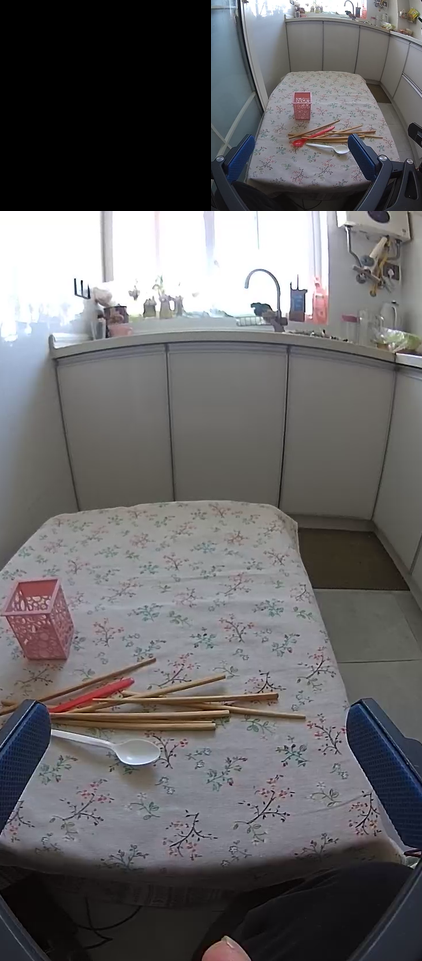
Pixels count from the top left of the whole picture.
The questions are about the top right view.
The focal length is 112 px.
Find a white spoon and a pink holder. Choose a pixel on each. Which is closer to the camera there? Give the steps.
White spoon: pixel (341, 149), depth ≈ 37.0 cm
Pink holder: pixel (301, 108), depth ≈ 45.5 cm
Compare the depths: 37.0 < 45.5
Closer to the camera: white spoon
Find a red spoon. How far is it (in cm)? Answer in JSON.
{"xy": [312, 136], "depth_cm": 42.1}
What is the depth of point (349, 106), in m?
0.554
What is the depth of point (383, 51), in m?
0.981
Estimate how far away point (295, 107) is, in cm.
45.5
